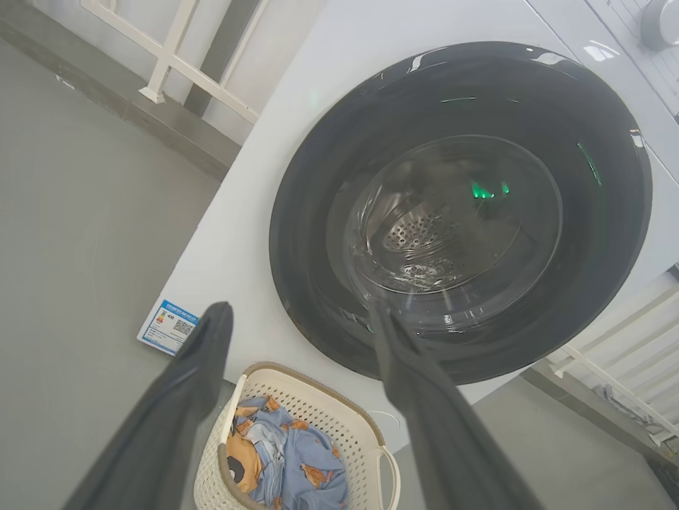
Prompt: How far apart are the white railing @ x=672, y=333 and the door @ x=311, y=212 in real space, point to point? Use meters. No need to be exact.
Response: Estimated: 1.86 meters.

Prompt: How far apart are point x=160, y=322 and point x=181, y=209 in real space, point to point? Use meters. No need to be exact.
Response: Estimated: 0.47 meters.

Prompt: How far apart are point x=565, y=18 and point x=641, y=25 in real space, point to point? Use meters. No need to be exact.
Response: Estimated: 0.08 meters.

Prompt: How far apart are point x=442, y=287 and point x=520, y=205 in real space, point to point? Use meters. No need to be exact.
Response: Estimated: 0.16 meters.

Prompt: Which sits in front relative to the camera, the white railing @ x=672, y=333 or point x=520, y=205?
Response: It's point x=520, y=205.

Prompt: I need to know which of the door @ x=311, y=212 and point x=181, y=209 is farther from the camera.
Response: Point x=181, y=209 lies farther out.

